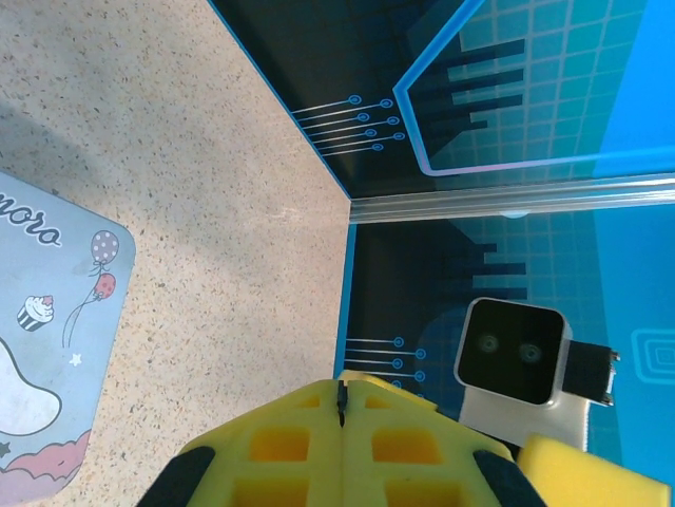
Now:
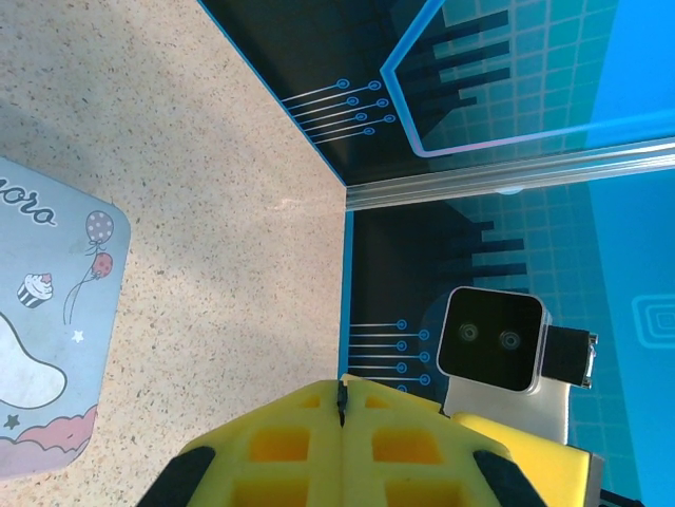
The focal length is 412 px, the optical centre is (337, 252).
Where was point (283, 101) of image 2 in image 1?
[293, 113]
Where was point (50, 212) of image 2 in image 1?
[55, 233]
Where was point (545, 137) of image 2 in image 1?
[553, 164]
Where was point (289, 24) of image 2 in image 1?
[305, 39]
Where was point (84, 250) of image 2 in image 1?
[88, 271]
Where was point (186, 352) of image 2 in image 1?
[182, 366]
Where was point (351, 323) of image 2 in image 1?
[348, 338]
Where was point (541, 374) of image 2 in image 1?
moved
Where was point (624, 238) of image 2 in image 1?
[627, 269]
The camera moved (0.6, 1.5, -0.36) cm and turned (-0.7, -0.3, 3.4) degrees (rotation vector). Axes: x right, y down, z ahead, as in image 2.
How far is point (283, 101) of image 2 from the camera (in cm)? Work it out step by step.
Same point in image 1: (293, 113)
Lens distortion: small
Without the rotation = (293, 113) rotated by (0.7, 0.3, -3.4) degrees = (287, 110)
Parallax in y = 110 − 101 = 9 px, too small to triangulate
Estimated depth ≈ 59.4 cm
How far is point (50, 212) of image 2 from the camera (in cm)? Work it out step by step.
Same point in image 1: (55, 233)
Lens distortion: small
Without the rotation = (55, 233) rotated by (0.7, 0.3, -3.4) degrees = (57, 245)
Parallax in y = 245 − 212 = 33 px
Pixels from centre = 245 − 252 = -7 px
Depth = (focal length × move down − pixels from centre × move ahead) ÷ parallax = (412 × 1.5 − (-7) × (-0.36)) ÷ 33 = (618 − 2.52) ÷ 33 = 615.48 ÷ 33 = 18.7 cm
